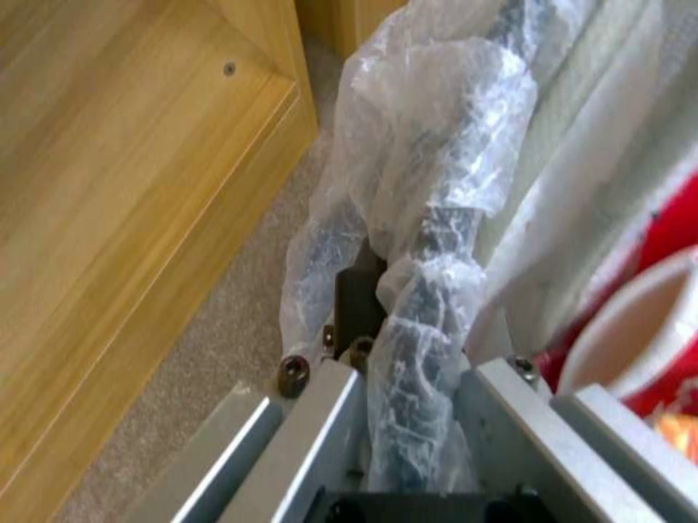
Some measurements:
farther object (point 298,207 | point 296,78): point 298,207
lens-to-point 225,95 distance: 15.2 inches
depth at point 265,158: 15.8 inches
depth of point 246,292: 16.5 inches
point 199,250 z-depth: 14.8 inches
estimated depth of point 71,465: 14.1 inches
